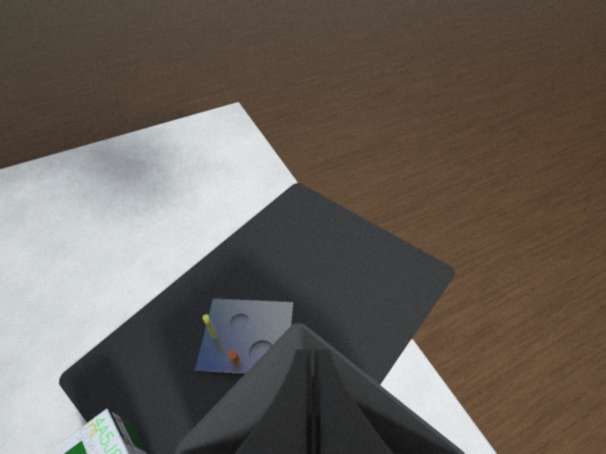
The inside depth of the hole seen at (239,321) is 5 mm.
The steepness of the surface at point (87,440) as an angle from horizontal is 0°.
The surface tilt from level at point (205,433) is 90°.
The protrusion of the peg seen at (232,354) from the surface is 16 mm.
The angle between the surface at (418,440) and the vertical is 0°.
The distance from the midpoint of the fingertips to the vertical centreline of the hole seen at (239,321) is 159 mm.
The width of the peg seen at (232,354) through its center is 9 mm.
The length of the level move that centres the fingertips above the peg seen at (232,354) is 124 mm.
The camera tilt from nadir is 41°.
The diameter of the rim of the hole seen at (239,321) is 20 mm.
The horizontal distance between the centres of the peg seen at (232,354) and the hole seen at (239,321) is 42 mm.
